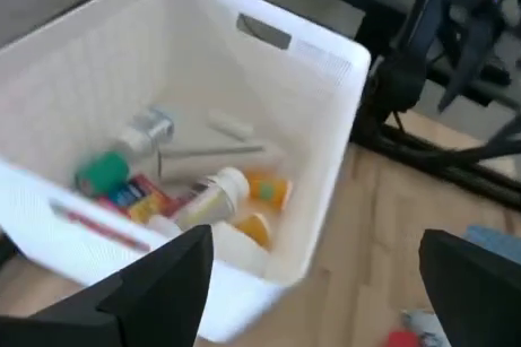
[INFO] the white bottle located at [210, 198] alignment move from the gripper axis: Left by 3.9 inches and down by 4.6 inches
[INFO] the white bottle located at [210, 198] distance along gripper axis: 12.0 inches
